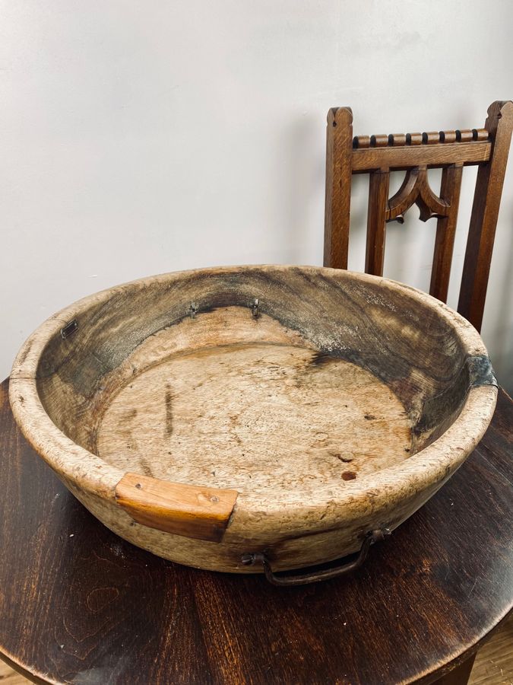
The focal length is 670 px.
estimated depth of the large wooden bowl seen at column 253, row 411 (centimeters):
85
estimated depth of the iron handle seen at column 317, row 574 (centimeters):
60
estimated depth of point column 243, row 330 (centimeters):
102
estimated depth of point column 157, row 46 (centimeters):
98
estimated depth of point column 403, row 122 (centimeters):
112
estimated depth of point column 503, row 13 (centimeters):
108
